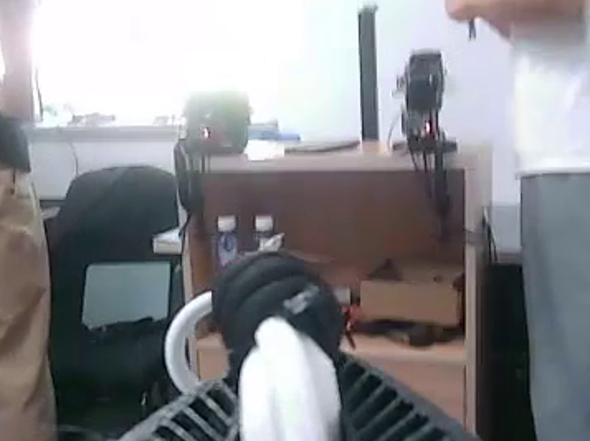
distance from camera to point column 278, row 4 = 196 cm
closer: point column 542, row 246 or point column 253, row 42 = Point column 542, row 246
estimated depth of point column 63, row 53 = 274 cm
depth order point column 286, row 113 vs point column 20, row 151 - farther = Point column 286, row 113
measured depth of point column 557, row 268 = 93 cm
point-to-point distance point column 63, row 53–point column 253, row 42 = 75 cm
